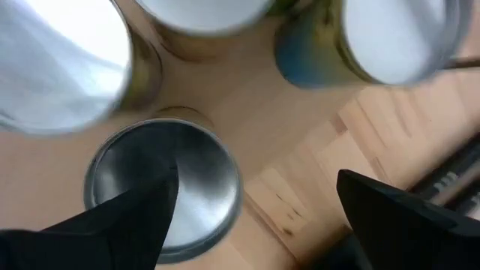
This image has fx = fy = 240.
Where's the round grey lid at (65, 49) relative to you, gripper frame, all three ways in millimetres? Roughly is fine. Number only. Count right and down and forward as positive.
-79, -54, 6
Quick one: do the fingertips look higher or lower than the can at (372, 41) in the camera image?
lower
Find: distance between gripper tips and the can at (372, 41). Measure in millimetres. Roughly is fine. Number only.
83
